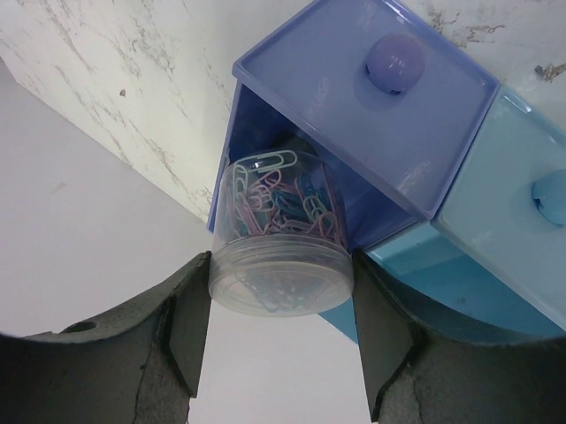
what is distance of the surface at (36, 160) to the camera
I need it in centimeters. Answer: It's roughly 45.2 centimeters from the lens.
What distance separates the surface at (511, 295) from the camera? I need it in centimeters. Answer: 15.9 centimeters from the camera.
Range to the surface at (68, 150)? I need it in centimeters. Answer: I'd estimate 46.9 centimeters.
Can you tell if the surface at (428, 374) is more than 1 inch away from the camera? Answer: yes
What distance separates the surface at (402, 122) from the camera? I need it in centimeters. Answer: The camera is 11.5 centimeters from the surface at (402, 122).
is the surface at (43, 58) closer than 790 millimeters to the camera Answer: yes
